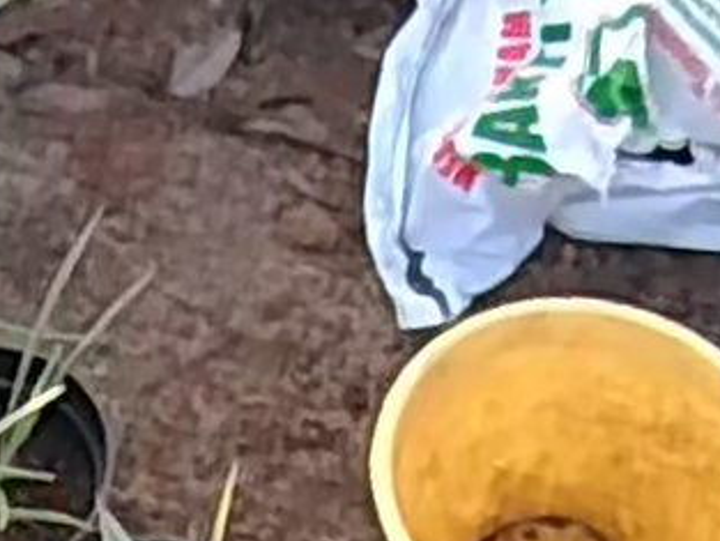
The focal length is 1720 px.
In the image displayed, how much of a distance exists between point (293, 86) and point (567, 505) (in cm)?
34.7

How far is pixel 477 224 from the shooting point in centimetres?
96.2

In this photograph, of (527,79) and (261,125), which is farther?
(261,125)

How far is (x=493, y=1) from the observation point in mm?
992

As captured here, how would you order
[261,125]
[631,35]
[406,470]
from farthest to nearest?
[261,125] > [631,35] > [406,470]

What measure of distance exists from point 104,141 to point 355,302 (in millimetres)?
196

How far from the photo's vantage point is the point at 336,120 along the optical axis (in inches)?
41.72

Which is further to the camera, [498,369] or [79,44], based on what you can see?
[79,44]

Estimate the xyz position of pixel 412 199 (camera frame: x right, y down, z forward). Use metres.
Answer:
(0.030, -0.041, 0.984)

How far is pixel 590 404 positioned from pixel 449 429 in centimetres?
7.2

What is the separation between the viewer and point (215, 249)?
38.81 inches

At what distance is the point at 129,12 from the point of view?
1116mm

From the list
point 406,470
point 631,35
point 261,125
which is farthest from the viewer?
point 261,125

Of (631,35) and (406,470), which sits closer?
(406,470)

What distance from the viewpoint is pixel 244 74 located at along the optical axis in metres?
1.092

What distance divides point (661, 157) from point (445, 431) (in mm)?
211

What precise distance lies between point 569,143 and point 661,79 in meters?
0.076

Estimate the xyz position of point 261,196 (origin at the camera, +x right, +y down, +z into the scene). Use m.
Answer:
(-0.058, -0.043, 1.013)

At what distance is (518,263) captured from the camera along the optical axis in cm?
97.1

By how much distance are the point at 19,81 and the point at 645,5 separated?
15.68 inches

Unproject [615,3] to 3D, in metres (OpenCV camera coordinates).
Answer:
(0.135, -0.142, 0.929)

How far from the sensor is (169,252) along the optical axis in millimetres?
983

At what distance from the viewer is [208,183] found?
1.020 metres
